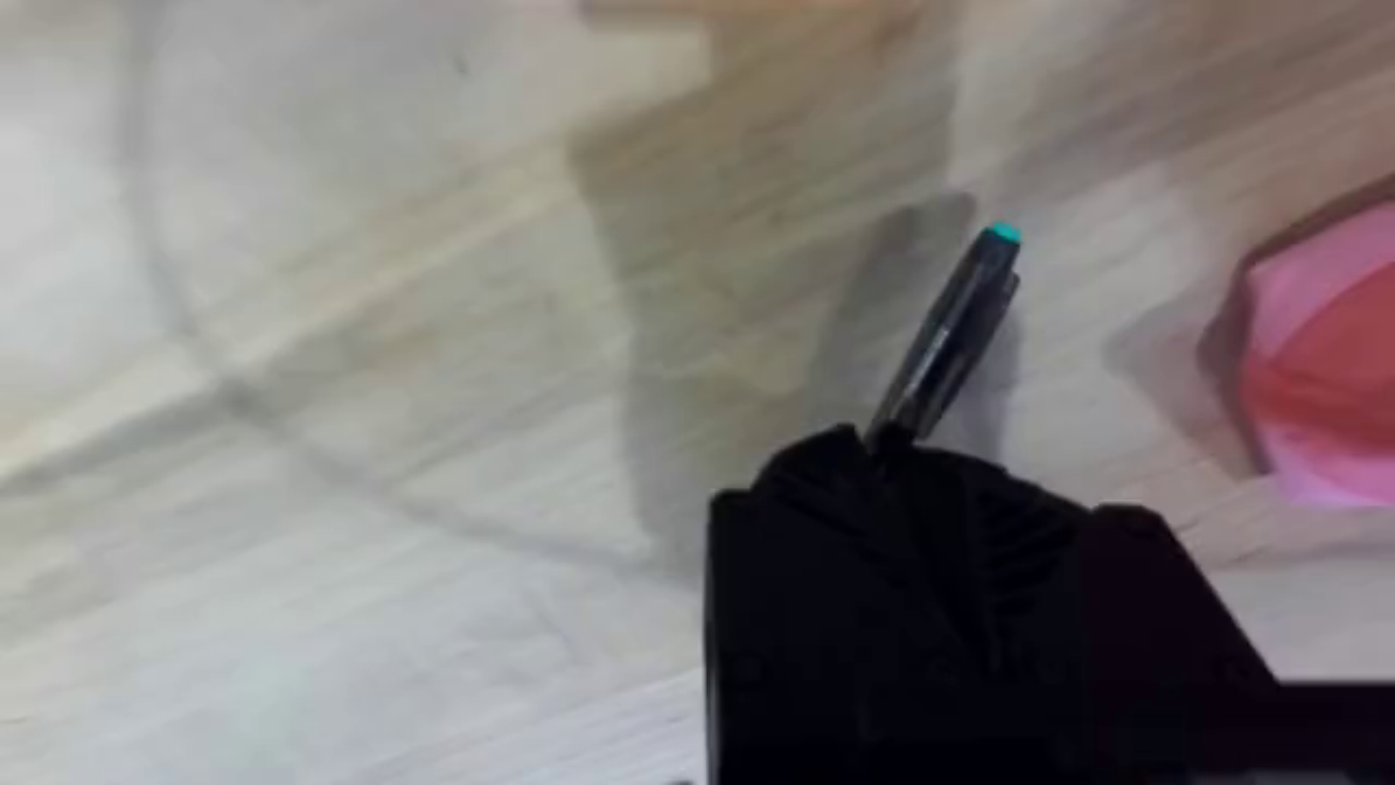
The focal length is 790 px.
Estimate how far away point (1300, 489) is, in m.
0.223
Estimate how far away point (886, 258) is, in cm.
21.1
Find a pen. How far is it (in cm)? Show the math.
Pixel: (947, 347)
Opposite edges: (906, 427), (1012, 227)
Apparent size = sqrt((1012 - 906)^2 + (427 - 227)^2) = 226 px
Physical size: about 5.2 cm
Distance from the camera = focal length * physical size / apparent size = 790 * 5.2 / 226 = 18.2 cm
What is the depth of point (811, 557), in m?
0.148
